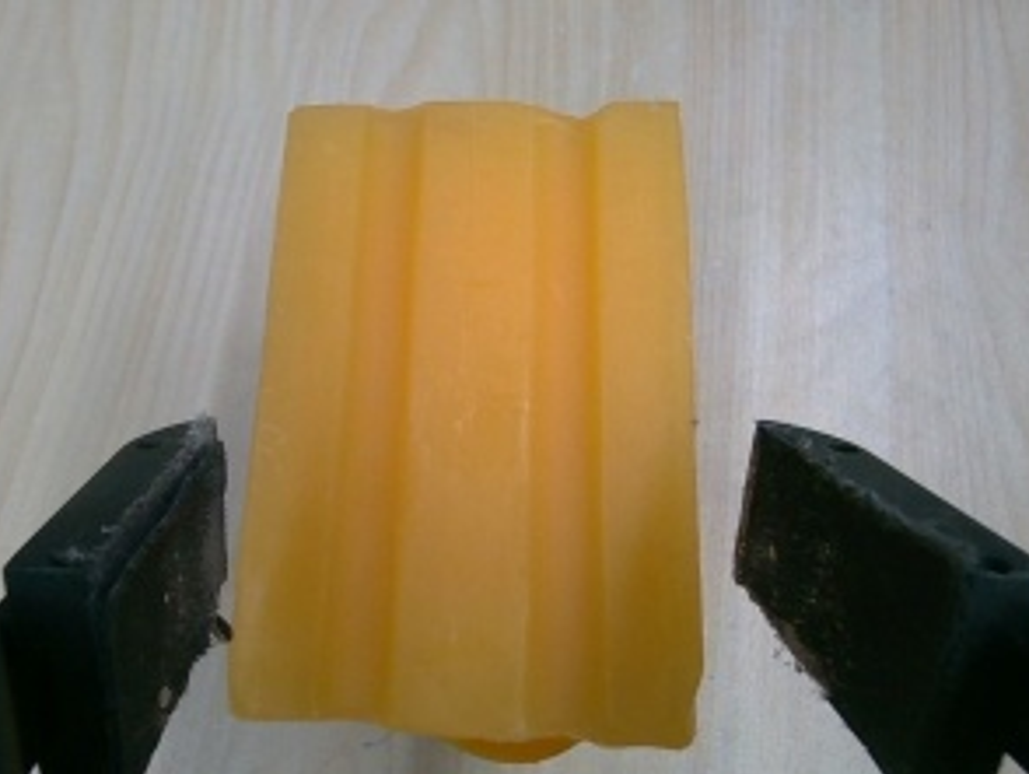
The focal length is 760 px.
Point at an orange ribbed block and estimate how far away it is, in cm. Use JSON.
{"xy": [470, 422], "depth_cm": 12.0}
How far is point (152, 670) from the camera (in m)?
0.076
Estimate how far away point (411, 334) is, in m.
0.125
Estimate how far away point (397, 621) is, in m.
0.113
